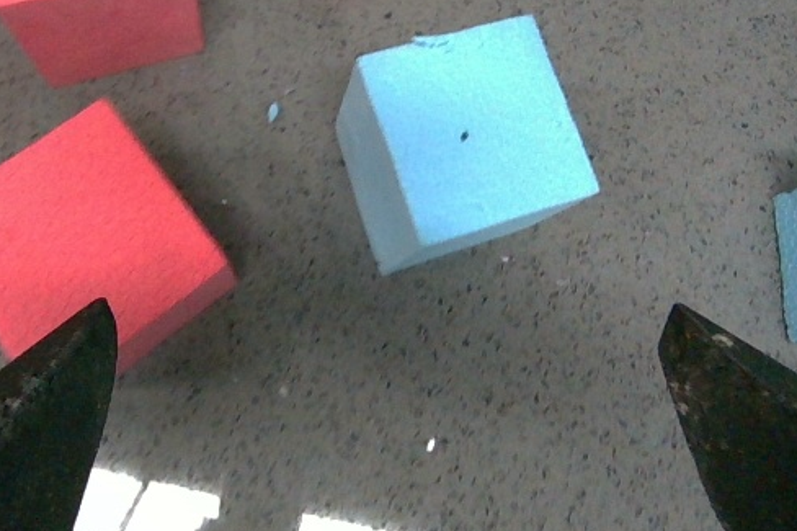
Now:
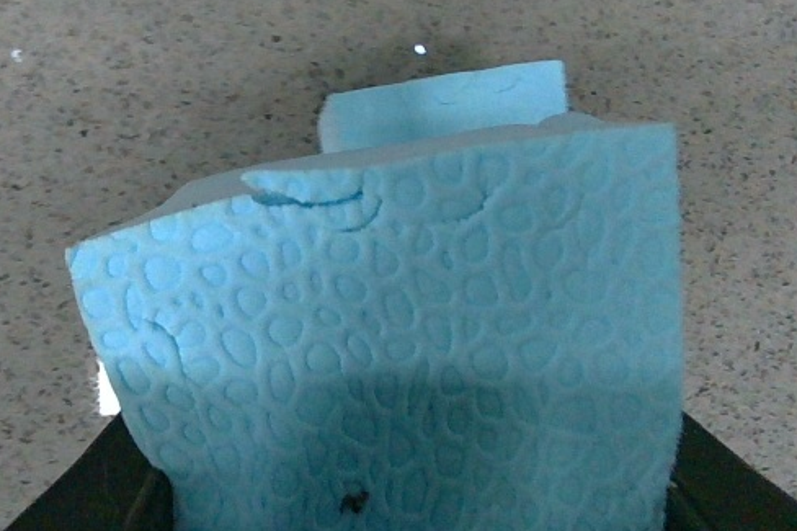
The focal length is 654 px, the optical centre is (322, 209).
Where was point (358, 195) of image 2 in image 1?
moved
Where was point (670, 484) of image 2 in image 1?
on the gripper
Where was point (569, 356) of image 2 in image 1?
moved
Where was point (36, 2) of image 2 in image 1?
[568, 53]
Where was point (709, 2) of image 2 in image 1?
out of view
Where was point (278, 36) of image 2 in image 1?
[743, 124]
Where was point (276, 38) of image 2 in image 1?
[741, 125]
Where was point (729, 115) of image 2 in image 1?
out of view
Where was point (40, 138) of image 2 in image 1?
hidden
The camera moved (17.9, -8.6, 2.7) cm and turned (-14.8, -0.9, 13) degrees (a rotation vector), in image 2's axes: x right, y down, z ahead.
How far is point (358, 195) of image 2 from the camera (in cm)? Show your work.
In image 1: it moved, so can't triangulate
Depth by eye ≈ 6.3 cm
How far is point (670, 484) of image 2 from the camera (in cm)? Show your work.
In image 1: it moves with the camera, so can't triangulate
Depth by eye ≈ 6.6 cm
